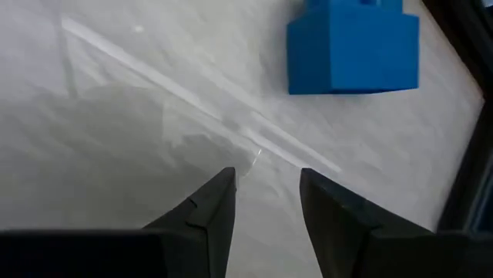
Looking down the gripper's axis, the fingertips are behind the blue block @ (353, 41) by 3 cm.
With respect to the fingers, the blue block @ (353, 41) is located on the right.
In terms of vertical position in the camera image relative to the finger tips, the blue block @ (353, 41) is further up.
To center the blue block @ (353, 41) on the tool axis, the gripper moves 4 cm right and 6 cm up.
